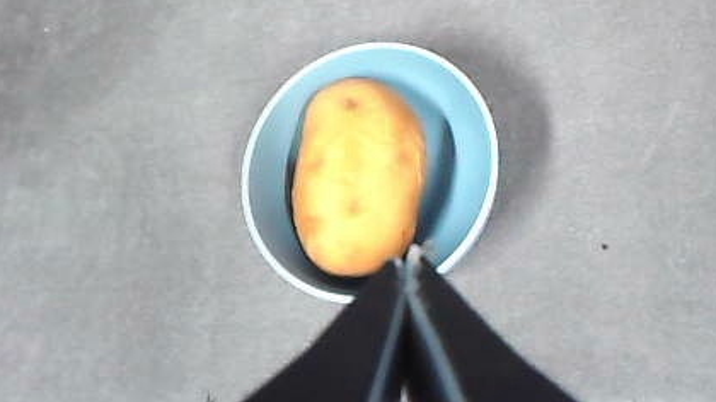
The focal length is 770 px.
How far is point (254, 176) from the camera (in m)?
0.358
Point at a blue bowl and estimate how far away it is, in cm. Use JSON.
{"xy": [461, 138], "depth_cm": 37.1}
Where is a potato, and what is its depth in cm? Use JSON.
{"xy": [358, 178], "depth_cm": 33.1}
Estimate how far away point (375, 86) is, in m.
0.358
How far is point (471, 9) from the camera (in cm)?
41.4
